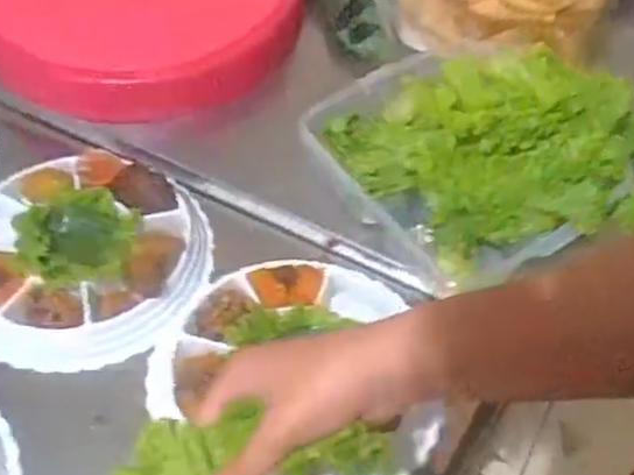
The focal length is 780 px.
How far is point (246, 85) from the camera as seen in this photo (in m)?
0.789

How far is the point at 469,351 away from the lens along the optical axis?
0.378m

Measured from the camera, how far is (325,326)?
2.040 feet

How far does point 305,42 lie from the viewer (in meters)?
0.807

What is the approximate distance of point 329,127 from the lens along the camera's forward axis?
708 millimetres

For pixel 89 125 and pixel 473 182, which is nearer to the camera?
pixel 473 182

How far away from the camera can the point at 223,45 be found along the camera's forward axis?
759mm

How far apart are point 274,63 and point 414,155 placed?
8.96 inches

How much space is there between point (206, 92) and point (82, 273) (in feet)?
0.771

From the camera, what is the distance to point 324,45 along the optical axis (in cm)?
81.5

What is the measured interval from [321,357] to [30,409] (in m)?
0.318

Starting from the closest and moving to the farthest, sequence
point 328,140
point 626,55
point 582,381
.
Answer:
point 582,381, point 328,140, point 626,55

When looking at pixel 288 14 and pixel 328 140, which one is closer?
pixel 328 140

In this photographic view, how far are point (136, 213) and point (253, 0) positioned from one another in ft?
0.940

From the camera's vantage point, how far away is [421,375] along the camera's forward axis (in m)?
0.379

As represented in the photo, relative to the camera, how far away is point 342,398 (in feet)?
1.237

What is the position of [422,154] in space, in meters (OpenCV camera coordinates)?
(0.083, -0.064, 0.630)

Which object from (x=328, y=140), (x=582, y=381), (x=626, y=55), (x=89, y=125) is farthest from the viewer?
(x=626, y=55)

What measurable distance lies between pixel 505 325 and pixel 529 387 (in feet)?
0.120

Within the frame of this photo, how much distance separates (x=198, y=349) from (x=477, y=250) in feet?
0.795

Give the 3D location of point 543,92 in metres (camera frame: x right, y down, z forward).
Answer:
(0.182, -0.115, 0.650)

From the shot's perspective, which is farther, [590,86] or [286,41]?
[286,41]

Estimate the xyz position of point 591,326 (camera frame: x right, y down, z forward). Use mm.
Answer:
(130, 43, 371)
